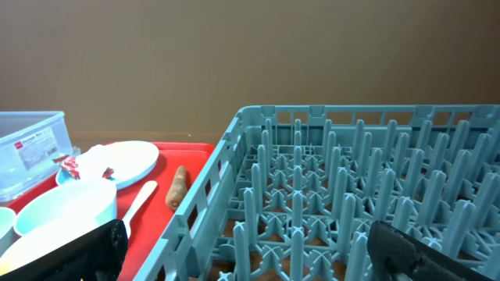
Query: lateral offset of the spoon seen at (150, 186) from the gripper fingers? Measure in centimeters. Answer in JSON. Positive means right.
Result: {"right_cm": -17.0}
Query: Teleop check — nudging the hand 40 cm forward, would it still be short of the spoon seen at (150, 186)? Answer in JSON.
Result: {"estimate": false}
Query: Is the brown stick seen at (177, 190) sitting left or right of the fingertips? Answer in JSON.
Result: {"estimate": "left"}
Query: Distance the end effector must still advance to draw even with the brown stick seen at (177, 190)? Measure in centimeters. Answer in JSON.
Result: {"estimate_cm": 24.3}
